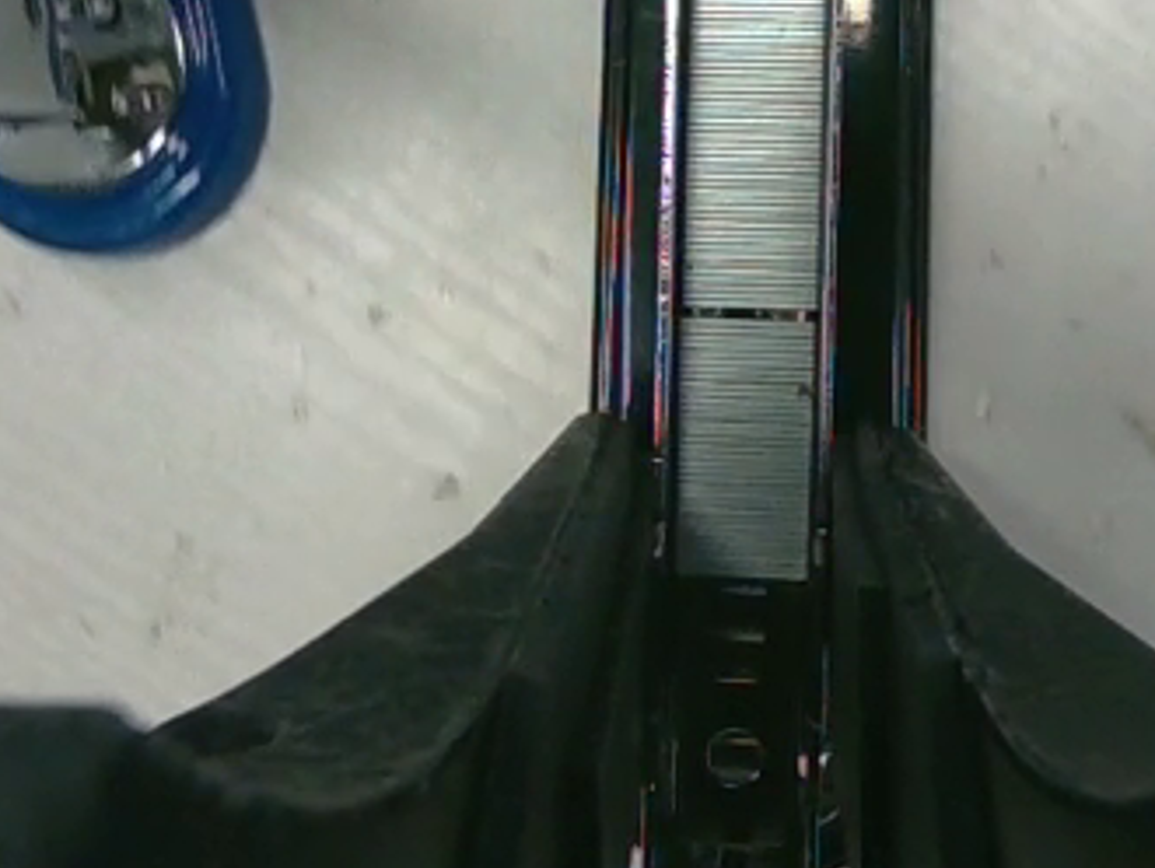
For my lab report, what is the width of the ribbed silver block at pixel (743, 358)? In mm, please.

12 millimeters

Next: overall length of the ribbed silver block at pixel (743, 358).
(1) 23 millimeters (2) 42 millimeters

1

